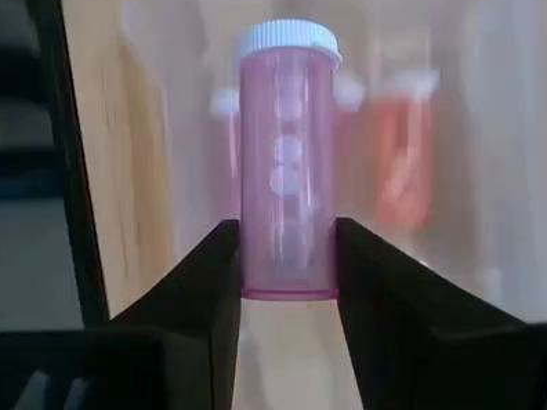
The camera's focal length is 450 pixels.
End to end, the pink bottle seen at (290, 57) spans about 61 mm.
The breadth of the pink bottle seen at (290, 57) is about 20 mm.
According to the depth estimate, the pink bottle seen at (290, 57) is 100 mm from the camera.
